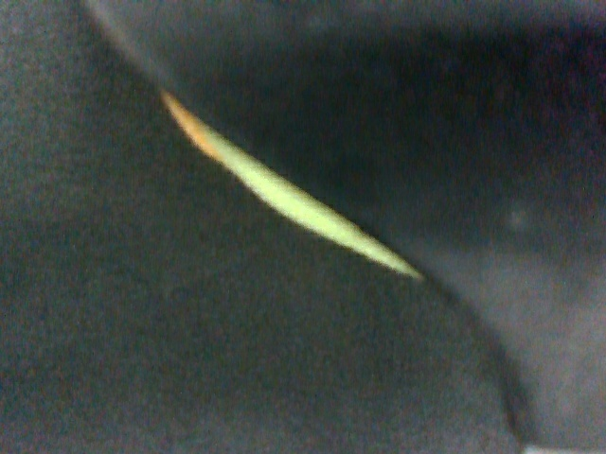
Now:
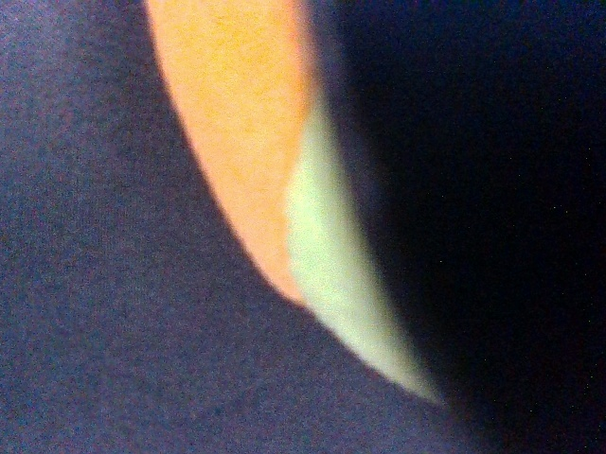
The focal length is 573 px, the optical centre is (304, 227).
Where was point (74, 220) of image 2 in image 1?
[62, 131]
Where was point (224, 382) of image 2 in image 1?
[190, 268]
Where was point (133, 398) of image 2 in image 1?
[114, 282]
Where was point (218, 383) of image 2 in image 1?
[185, 269]
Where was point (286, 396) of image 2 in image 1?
[243, 280]
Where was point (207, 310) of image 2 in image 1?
[176, 208]
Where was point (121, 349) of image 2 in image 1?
[103, 241]
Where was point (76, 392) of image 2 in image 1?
[64, 277]
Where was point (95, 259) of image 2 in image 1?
[80, 164]
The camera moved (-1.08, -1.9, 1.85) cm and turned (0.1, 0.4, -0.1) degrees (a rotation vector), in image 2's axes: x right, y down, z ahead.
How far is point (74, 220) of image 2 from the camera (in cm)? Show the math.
Same point in image 1: (62, 131)
Lens distortion: small
Without the rotation = (62, 131) rotated by (-0.1, -0.4, 0.1) degrees = (58, 131)
Shift in y = 131 - 220 = -89 px
Pixels from centre = 131 - 227 = -96 px
Depth = (focal length * move down - pixels from centre * move ahead) / shift = (573 * (-1.9) - (-96) * 1.85) / (-89) = (-1088.7 - (-177.6)) / (-89) = -911.1 / (-89) = 10.2 cm
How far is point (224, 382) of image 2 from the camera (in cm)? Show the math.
Same point in image 1: (190, 268)
Lens distortion: small
Without the rotation = (190, 268) rotated by (-0.1, -0.4, 0.1) degrees = (186, 269)
Shift in y = 269 - 382 = -113 px
Pixels from centre = 269 - 227 = 42 px
Depth = (focal length * move down - pixels from centre * move ahead) / shift = (573 * (-1.9) - 42 * 1.85) / (-113) = (-1088.7 - 77.7) / (-113) = -1166.4 / (-113) = 10.3 cm
